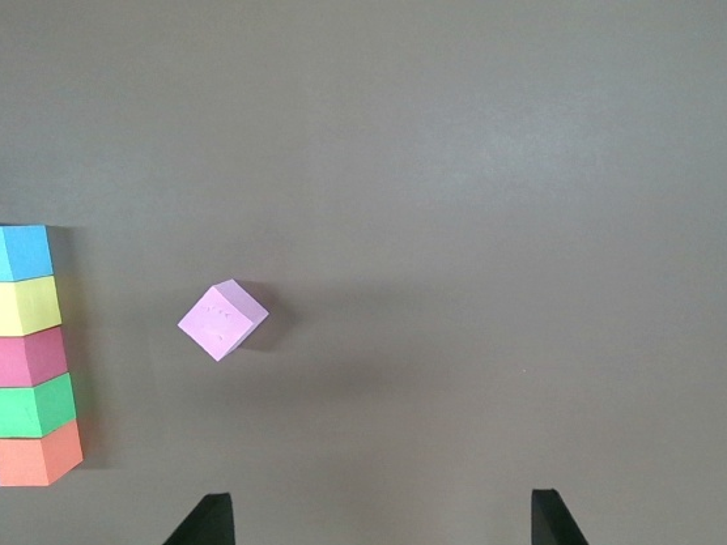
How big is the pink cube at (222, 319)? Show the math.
Physical size ≈ 7.7 cm
Edges: (200, 344), (246, 293)
Apparent size = √((246 − 200)² + (344 − 293)²) = 69 px
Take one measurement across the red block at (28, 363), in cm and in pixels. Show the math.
Physical size ≈ 5.7 cm
Edges: (25, 337), (32, 386)
Apparent size = √((32 − 25)² + (386 − 337)²) = 49 px
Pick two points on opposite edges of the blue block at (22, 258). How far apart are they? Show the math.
Physical size ≈ 5.9 cm
Edges: (21, 227), (23, 279)
Apparent size = √((23 − 21)² + (279 − 227)²) = 52 px
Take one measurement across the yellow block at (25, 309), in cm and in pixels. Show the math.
Physical size ≈ 5.9 cm
Edges: (22, 282), (29, 333)
Apparent size = √((29 − 22)² + (333 − 282)²) = 51 px
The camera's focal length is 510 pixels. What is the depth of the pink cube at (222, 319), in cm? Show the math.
Distance = focal length × physical size ÷ apparent size = 510 × 7.7 ÷ 69 = 56.9 cm
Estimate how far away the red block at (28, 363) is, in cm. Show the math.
Distance = focal length × physical size ÷ apparent size = 510 × 5.7 ÷ 49 = 59.3 cm
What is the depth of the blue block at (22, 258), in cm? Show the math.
Distance = focal length × physical size ÷ apparent size = 510 × 5.9 ÷ 52 = 57.9 cm
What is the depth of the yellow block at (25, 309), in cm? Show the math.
Distance = focal length × physical size ÷ apparent size = 510 × 5.9 ÷ 51 = 59.0 cm
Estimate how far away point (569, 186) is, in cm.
57.3
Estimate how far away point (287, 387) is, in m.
0.629
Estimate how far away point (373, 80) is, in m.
0.554
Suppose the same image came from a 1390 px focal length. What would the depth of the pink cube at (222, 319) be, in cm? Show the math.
Distance = focal length × physical size ÷ apparent size = 1390 × 7.7 ÷ 69 = 155.1 cm
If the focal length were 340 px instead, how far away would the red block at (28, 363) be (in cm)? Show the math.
Distance = focal length × physical size ÷ apparent size = 340 × 5.7 ÷ 49 = 39.6 cm
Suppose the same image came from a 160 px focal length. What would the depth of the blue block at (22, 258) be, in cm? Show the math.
Distance = focal length × physical size ÷ apparent size = 160 × 5.9 ÷ 52 = 18.2 cm
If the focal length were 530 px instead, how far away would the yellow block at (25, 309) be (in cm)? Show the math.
Distance = focal length × physical size ÷ apparent size = 530 × 5.9 ÷ 51 = 61.3 cm
